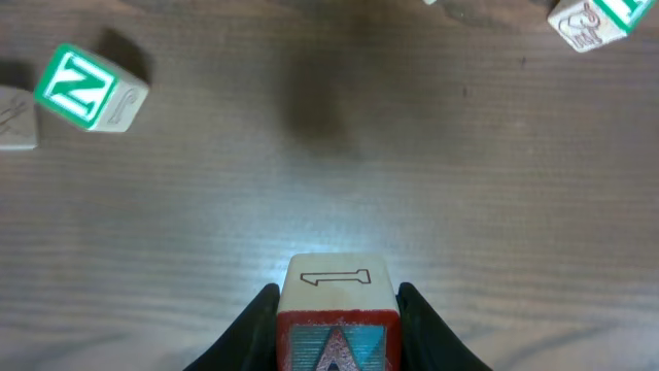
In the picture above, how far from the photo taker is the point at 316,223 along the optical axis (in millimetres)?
196

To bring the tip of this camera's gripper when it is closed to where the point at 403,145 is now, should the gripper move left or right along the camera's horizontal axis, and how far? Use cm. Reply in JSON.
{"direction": "right", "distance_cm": 4.2}

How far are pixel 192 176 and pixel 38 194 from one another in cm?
8.5

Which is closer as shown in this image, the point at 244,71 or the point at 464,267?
the point at 244,71

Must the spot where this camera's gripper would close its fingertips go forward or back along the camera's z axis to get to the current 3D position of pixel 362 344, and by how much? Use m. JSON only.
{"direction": "back", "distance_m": 0.018}

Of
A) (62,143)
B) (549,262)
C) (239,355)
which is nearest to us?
(239,355)

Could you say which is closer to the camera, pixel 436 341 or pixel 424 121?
pixel 436 341

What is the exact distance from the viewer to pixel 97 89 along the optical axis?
0.494 ft

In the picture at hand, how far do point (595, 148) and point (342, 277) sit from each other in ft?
0.650

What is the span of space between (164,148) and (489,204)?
19.1 centimetres

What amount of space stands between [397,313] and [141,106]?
17.5 cm

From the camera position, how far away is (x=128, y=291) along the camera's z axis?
0.194 m

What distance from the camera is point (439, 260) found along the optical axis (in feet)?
0.667

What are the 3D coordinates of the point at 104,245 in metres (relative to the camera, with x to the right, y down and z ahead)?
(-0.130, 0.034, 0.190)

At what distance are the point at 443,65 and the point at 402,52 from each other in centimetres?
2.5

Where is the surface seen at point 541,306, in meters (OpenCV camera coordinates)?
(0.133, 0.077, 0.211)

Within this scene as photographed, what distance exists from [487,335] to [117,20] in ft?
0.928

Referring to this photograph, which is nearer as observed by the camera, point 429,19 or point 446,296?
point 429,19

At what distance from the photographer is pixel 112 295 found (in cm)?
19.4

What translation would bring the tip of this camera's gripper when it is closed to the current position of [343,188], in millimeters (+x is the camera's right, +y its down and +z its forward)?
(7, -33, 99)

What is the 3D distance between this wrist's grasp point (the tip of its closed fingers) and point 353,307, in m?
0.020

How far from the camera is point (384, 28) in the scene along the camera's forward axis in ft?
0.605

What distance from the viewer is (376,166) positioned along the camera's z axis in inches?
7.63

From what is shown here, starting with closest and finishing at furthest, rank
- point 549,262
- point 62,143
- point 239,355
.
point 239,355, point 62,143, point 549,262

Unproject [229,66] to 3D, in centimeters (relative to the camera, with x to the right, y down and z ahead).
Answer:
(-5.6, -6.5, 18.2)

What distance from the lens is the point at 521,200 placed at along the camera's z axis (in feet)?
0.662

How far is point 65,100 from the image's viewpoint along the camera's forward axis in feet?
0.492
